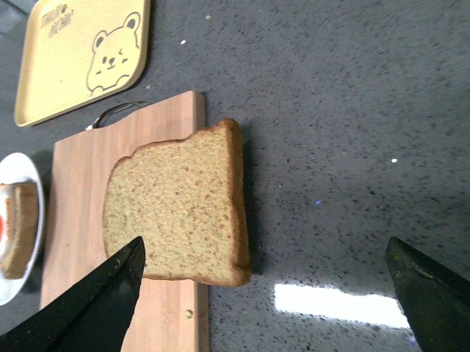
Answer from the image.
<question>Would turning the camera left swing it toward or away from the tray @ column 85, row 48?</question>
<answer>Toward</answer>
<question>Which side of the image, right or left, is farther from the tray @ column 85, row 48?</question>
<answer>Right</answer>
